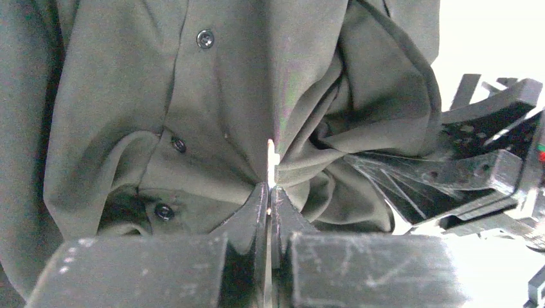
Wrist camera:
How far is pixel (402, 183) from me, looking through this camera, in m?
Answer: 0.214 meters
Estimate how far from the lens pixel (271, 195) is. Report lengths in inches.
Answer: 4.8 inches
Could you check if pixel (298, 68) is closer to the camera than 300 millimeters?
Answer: yes
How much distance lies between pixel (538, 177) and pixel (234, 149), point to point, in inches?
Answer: 7.1 inches
